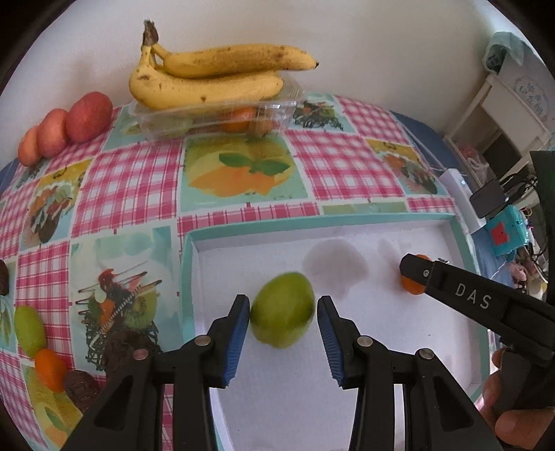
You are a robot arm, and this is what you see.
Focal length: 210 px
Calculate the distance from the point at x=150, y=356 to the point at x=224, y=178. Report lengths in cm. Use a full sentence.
The distance from the point at x=150, y=356 to the point at x=224, y=178 is 15.5cm.
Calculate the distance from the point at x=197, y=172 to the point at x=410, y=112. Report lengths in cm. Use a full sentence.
The distance from the point at x=197, y=172 to the point at x=410, y=112 is 47.6cm.
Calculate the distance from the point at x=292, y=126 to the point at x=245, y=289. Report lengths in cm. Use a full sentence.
The distance from the point at x=292, y=126 to the point at x=245, y=289 is 20.9cm.
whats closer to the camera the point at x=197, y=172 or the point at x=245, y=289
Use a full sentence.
Measured from the camera, the closer of the point at x=197, y=172 and the point at x=245, y=289 is the point at x=245, y=289.
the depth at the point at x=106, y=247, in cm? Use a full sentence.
The z-distance from the camera to the point at x=106, y=247 is 13.5cm.
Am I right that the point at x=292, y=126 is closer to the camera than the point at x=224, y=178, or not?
Nope.
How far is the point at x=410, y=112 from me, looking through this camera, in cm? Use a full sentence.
Looking through the camera, the point at x=410, y=112 is about 35.3cm away.
